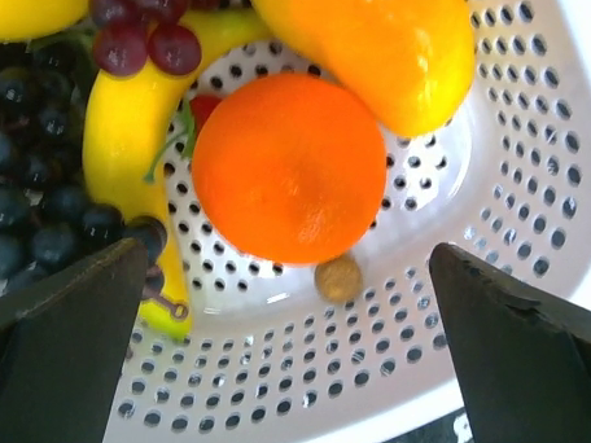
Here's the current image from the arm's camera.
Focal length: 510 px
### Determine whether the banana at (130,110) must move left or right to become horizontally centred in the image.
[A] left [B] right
B

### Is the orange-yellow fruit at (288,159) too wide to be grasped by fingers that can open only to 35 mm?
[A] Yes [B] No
A

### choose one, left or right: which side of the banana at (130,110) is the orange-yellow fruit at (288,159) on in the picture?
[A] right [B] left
A

